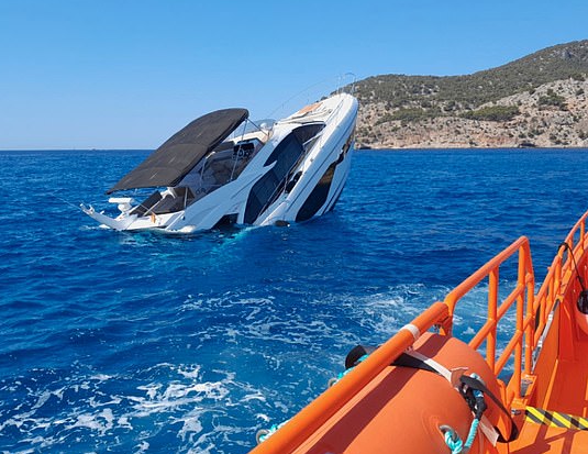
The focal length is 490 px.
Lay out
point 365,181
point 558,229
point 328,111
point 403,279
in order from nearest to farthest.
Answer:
1. point 403,279
2. point 558,229
3. point 328,111
4. point 365,181

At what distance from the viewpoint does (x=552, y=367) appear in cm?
558

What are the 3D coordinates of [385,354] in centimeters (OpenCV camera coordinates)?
(39, 55, 215)

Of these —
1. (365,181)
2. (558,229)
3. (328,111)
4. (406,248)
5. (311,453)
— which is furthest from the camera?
(365,181)

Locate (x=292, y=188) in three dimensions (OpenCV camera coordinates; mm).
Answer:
(-49, -1586, 20100)

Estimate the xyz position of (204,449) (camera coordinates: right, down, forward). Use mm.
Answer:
(-1052, 2615, 5870)

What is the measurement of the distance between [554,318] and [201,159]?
14.3 metres

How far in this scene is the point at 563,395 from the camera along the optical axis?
5218 mm

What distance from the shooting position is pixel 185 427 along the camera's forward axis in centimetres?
631

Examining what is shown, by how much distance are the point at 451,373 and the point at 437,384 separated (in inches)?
4.7

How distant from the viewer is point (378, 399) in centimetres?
220

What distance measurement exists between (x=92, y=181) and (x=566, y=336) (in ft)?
154

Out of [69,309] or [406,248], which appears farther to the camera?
[406,248]

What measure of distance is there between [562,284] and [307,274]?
7.84 m

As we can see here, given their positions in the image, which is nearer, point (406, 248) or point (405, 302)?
point (405, 302)

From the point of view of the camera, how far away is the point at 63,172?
206ft

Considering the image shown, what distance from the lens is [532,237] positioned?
1809 cm

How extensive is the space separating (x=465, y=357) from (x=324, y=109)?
22.2 m

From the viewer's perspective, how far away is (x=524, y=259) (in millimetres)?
3992

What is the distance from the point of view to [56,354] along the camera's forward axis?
847 centimetres

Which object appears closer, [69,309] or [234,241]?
[69,309]

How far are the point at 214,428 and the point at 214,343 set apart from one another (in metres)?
2.61

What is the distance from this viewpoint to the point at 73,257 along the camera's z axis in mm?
16079
